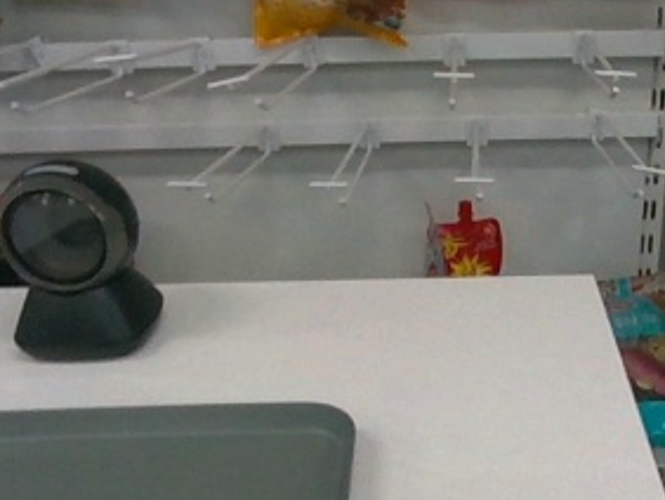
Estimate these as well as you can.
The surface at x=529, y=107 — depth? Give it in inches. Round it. That's 46 in.
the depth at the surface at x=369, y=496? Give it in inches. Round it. 21 in.
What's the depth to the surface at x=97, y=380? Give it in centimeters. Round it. Maybe 68 cm.
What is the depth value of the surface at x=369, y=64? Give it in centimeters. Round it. The surface at x=369, y=64 sits about 117 cm away.
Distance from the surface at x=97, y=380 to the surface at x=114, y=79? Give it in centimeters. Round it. Looks like 61 cm.
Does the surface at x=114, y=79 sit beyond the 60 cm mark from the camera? Yes
